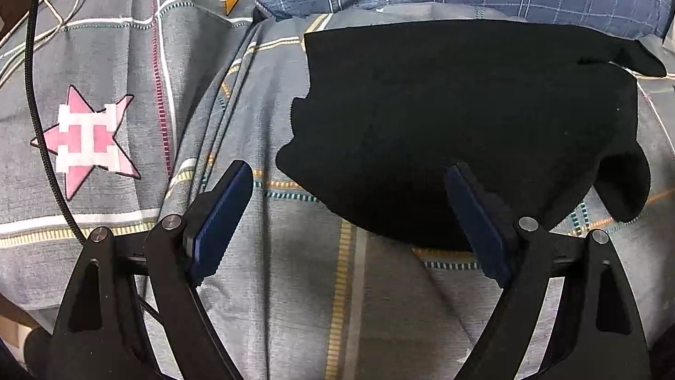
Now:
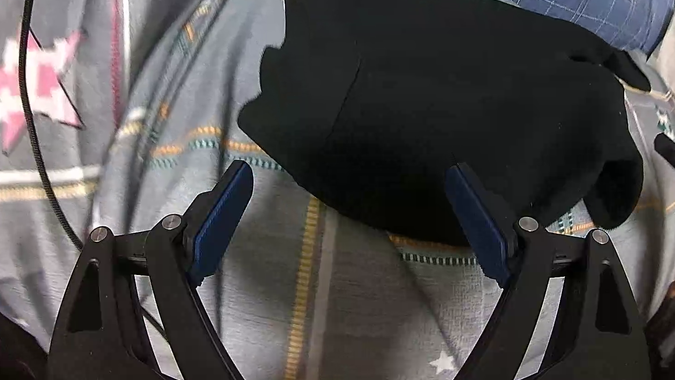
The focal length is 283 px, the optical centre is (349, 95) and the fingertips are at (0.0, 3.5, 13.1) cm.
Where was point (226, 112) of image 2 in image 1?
[265, 157]
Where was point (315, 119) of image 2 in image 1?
[341, 153]
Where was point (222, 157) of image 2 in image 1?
[266, 195]
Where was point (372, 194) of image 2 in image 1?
[395, 213]
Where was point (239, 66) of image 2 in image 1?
[273, 116]
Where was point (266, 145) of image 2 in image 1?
[301, 181]
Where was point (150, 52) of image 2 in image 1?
[192, 111]
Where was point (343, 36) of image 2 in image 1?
[361, 80]
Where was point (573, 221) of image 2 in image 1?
[589, 219]
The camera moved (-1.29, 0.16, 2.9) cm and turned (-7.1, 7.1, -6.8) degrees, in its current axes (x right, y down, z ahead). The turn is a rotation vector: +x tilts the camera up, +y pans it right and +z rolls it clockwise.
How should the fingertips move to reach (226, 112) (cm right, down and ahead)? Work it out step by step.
Same point in image 1: (265, 157)
Lens distortion: small
With the camera's turn undone = (265, 157) rotated by (7.1, -7.1, 6.8) degrees = (222, 110)
Shift in x = 222 − 226 = -4 px, too small to triangulate
Depth by eye ≈ 17.9 cm
Right of the camera ≈ -8.4 cm
Down from the camera ≈ 1.2 cm
From the fingertips = (right, down, depth) − fingertips = (-8.4, 1.2, 17.9) − (0.0, 3.5, 13.1) = (-8.4, -2.3, 4.8) cm
Between the fingers? no
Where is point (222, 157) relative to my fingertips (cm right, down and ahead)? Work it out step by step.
Same point in image 1: (266, 195)
Lens distortion: small
With the camera's turn undone = (266, 195) rotated by (7.1, -7.1, 6.8) degrees = (220, 148)
Shift in y = 148 − 157 = -9 px, too small to triangulate
Depth by eye ≈ 15.8 cm
Right of the camera ≈ -7.8 cm
Down from the camera ≈ 3.8 cm
From the fingertips = (right, down, depth) − fingertips = (-7.8, 3.8, 15.8) − (0.0, 3.5, 13.1) = (-7.8, 0.3, 2.7) cm
Between the fingers? no
